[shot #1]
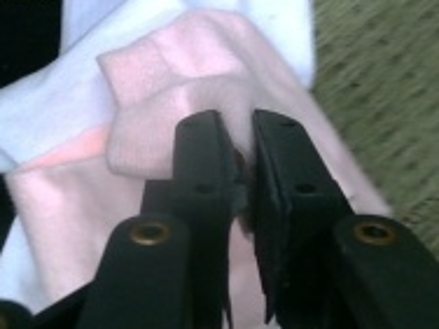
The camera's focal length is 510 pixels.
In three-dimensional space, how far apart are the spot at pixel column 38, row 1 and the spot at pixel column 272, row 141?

about 13.9 centimetres

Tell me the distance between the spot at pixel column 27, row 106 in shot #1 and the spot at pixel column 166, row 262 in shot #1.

about 12.1 centimetres

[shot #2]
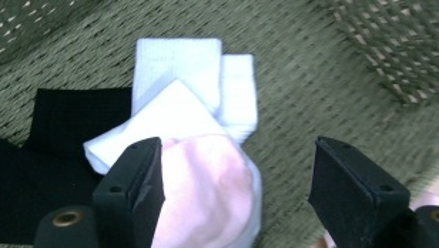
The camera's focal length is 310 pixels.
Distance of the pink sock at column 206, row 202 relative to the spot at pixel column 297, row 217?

about 7.9 centimetres

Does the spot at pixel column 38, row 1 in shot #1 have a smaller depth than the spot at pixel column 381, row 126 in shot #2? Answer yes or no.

yes

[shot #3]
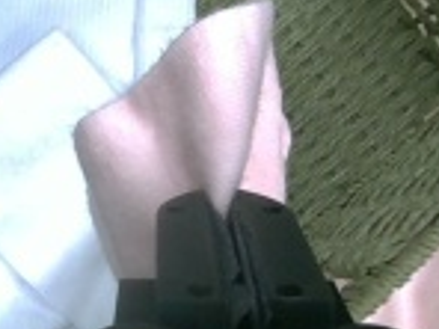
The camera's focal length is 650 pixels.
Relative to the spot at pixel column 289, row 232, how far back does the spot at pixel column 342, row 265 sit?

about 15.0 centimetres

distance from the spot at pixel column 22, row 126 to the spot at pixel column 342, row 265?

about 13.6 centimetres

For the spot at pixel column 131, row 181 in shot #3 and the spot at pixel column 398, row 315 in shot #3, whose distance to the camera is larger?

the spot at pixel column 398, row 315 in shot #3

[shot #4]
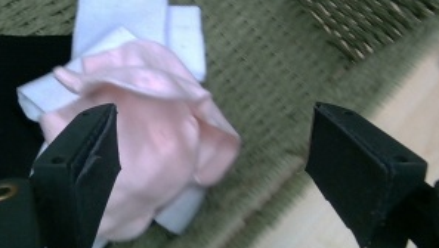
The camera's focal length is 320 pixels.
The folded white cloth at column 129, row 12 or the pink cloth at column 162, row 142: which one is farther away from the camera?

the folded white cloth

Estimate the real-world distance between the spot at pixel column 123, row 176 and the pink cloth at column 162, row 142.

about 3.0 centimetres

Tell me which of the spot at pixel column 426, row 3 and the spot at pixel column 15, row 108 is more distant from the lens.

the spot at pixel column 426, row 3

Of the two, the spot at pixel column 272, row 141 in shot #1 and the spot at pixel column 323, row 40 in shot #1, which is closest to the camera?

the spot at pixel column 272, row 141 in shot #1

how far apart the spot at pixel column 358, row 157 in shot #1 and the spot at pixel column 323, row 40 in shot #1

about 5.3 centimetres

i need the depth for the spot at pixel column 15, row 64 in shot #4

about 21.1 centimetres

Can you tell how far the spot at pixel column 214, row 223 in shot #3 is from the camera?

about 10.8 centimetres

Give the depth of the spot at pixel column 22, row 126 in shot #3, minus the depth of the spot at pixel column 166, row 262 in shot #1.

18.7 centimetres

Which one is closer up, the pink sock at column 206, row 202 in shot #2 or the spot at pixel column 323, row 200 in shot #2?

the spot at pixel column 323, row 200 in shot #2

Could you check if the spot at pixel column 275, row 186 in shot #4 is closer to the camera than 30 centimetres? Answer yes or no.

yes

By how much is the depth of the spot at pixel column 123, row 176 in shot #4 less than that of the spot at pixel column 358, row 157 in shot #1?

3.9 centimetres

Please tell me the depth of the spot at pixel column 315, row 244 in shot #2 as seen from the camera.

about 26.6 centimetres

